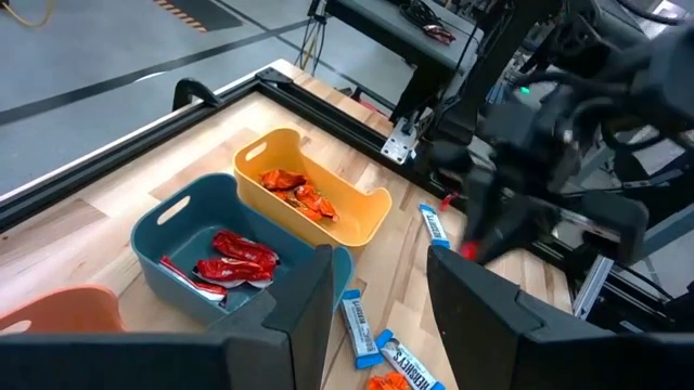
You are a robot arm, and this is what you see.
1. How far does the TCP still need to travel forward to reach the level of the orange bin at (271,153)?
Approx. 0.42m
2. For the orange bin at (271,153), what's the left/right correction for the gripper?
0.13m left
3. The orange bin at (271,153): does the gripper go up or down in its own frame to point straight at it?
Down
